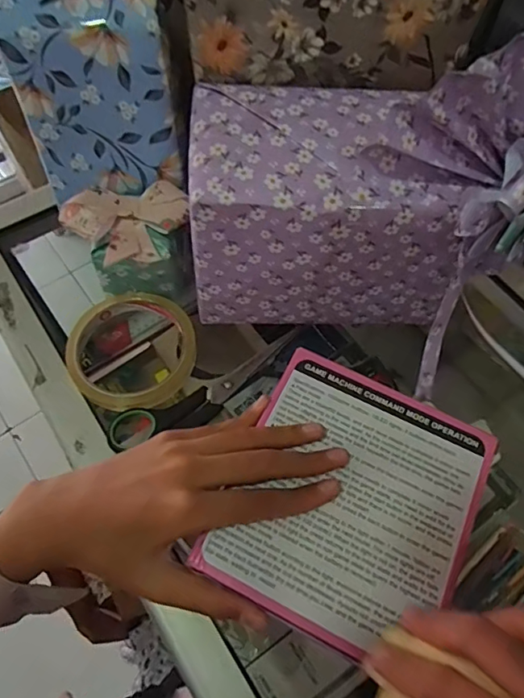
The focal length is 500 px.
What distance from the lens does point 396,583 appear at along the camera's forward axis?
0.256 m

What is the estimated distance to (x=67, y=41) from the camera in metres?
0.303

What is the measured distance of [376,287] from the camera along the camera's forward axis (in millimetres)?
341

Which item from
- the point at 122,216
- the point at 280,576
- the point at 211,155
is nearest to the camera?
the point at 280,576

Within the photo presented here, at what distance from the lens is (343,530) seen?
267mm

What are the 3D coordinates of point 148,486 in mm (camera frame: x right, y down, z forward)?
(-57, 69, 253)

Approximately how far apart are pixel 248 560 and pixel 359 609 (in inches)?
2.36

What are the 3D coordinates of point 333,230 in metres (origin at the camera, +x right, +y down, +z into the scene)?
(0.041, -0.067, 0.286)

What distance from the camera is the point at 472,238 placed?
0.269m

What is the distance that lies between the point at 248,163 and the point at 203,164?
2.5 centimetres

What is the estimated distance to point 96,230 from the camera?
33.3cm

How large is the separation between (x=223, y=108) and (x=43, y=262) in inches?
55.46

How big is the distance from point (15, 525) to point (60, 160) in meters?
0.246

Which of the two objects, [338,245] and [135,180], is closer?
[338,245]

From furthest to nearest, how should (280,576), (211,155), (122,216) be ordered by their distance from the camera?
(122,216) → (211,155) → (280,576)

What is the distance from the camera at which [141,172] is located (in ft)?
1.212

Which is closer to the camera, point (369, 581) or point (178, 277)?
point (369, 581)

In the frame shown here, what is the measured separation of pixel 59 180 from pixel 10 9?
10.5 cm

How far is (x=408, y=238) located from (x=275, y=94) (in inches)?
4.71

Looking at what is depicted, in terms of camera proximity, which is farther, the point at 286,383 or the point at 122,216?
the point at 122,216

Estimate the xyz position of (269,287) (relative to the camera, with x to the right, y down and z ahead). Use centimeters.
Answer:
(0.5, -4.1, 33.5)

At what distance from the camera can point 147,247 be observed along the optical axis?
33.9 cm

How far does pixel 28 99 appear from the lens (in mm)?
323
